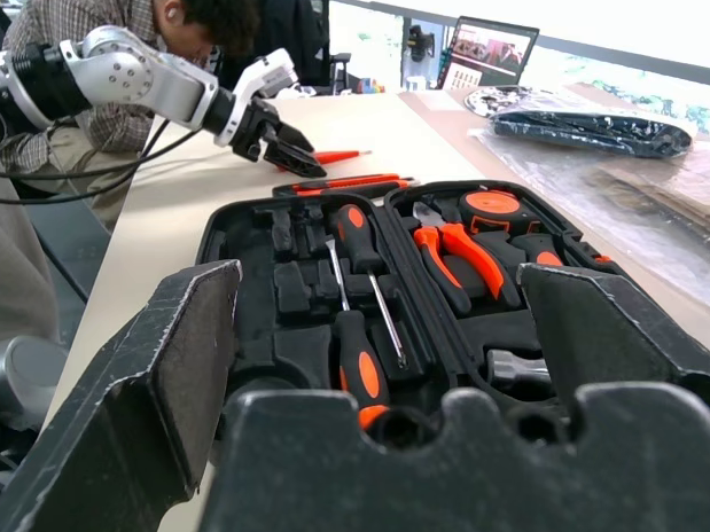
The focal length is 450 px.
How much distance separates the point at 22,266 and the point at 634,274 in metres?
0.88

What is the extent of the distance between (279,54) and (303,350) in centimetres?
32.9

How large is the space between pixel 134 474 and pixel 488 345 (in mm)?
233

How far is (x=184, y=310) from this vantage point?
6.9 cm

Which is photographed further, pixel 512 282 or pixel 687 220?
pixel 687 220

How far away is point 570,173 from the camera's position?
1.682ft

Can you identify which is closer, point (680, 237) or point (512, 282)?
point (512, 282)

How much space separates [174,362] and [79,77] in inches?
16.40

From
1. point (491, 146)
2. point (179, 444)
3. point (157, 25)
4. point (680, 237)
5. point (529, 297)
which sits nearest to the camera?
point (179, 444)

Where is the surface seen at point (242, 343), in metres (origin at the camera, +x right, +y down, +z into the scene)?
(-0.069, 0.047, 0.276)

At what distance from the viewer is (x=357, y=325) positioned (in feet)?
0.91

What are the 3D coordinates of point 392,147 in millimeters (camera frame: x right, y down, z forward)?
(49, -153, 580)

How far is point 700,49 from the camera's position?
0.82 metres

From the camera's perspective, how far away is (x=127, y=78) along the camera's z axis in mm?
391

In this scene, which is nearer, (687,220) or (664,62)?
(687,220)

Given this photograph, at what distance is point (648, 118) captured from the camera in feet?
1.72

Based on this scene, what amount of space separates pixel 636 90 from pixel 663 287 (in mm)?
781

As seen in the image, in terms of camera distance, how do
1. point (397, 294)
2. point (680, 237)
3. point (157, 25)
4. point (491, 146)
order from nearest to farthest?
1. point (397, 294)
2. point (680, 237)
3. point (491, 146)
4. point (157, 25)

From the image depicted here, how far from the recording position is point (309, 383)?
24.1cm

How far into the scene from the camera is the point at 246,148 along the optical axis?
18.78 inches

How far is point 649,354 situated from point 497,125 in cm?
58.7

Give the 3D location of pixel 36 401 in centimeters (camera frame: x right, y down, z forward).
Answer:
(-28.8, 12.3, 40.2)

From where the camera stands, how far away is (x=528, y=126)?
1.875 feet
